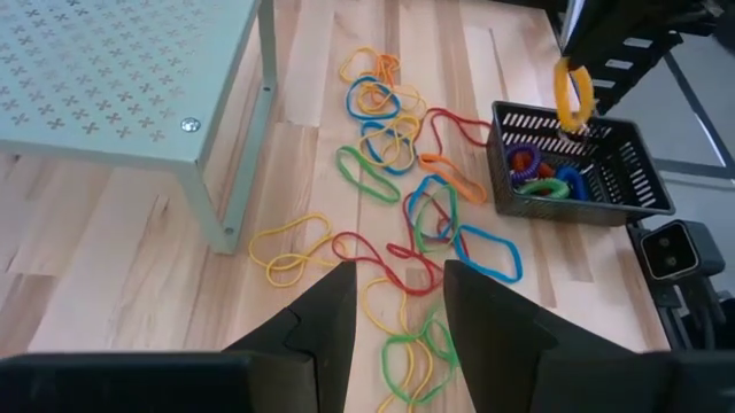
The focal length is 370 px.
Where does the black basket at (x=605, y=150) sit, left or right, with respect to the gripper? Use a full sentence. Horizontally, the black basket at (x=605, y=150) is offset from the gripper to the right.
